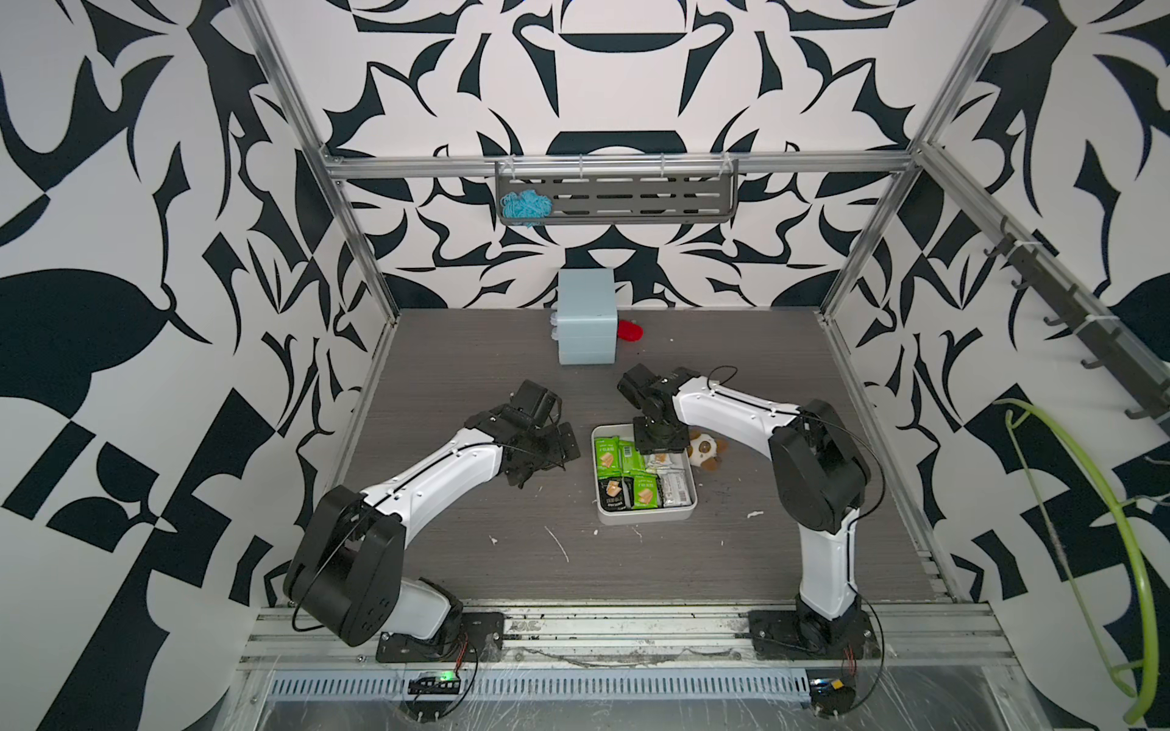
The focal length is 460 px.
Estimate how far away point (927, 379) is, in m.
0.922
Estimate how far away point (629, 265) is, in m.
1.155
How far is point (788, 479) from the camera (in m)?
0.527
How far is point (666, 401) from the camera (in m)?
0.686
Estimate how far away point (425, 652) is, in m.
0.685
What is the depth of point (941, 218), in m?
0.883
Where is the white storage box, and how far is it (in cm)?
(599, 430), 95.1 cm
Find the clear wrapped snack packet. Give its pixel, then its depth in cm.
(674, 483), 89.0 cm
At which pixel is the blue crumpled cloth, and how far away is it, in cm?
(528, 203), 92.1 cm
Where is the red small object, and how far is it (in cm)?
(632, 332), 117.0 cm
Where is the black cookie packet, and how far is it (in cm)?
(616, 494), 87.6 cm
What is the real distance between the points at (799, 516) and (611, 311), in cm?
57.1
